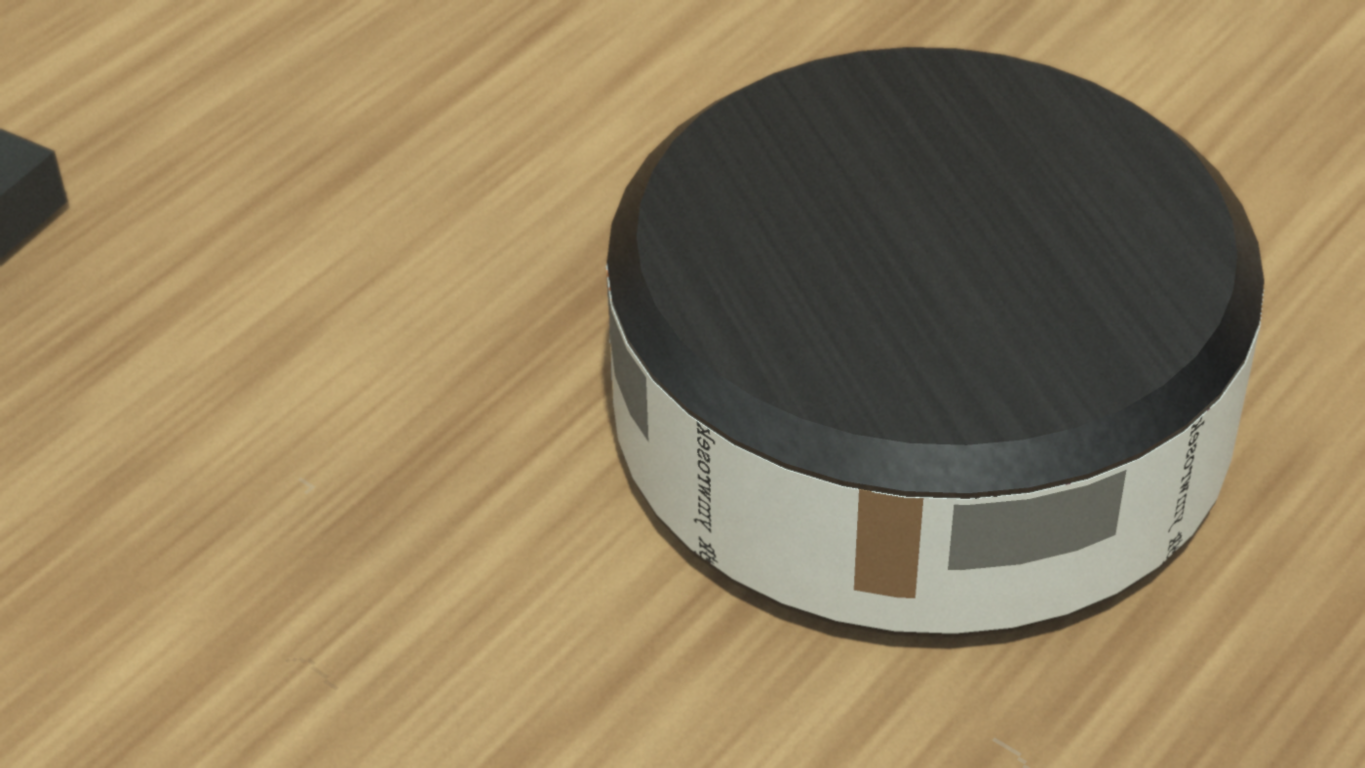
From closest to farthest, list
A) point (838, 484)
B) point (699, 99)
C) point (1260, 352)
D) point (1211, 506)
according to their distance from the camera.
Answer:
point (838, 484) → point (1211, 506) → point (1260, 352) → point (699, 99)

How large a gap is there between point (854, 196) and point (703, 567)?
53 millimetres

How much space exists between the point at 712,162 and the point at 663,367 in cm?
3.7

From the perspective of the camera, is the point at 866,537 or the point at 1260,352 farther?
the point at 1260,352

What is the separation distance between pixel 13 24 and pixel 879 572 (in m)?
0.193

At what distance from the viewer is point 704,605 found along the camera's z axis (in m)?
0.311

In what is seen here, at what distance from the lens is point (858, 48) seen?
1.293 ft

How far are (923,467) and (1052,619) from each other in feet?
0.110

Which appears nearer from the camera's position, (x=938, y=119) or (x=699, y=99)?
(x=938, y=119)

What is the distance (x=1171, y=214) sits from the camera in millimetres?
311

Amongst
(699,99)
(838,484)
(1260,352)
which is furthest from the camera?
(699,99)

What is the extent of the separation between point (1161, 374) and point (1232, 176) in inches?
3.51

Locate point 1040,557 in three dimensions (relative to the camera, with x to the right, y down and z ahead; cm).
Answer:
(4.4, 2.1, 29.3)

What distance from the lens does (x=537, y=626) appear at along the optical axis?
1.016 feet

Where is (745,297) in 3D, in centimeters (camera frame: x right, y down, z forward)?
(0.8, -1.1, 30.1)

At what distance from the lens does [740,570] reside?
0.306 meters

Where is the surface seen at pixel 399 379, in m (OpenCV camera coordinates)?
(-0.040, -0.001, 0.342)

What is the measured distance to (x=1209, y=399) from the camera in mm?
293

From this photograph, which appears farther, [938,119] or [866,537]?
[938,119]

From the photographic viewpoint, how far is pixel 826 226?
31.0 cm

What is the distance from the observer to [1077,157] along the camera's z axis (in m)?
0.319

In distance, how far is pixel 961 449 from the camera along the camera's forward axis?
28.3cm

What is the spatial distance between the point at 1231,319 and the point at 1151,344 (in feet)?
0.040
